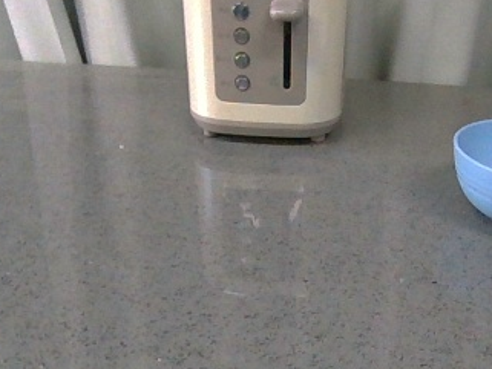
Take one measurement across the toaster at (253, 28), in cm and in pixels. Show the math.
Real size ≈ 14.1 cm
Edges: (184, 25), (343, 32)
Size in pixels = sqrt((343 - 184)^2 + (32 - 25)^2) = 159 px
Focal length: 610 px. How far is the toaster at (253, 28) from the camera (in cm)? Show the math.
Distance from the camera = focal length * real size / size in pixels = 610 * 14.1 / 159 = 54.1 cm
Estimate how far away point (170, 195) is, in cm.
50.1
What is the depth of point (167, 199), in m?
0.492
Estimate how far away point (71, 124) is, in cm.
63.8
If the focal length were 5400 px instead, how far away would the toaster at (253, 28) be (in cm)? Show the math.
Distance from the camera = focal length * real size / size in pixels = 5400 * 14.1 / 159 = 478.9 cm
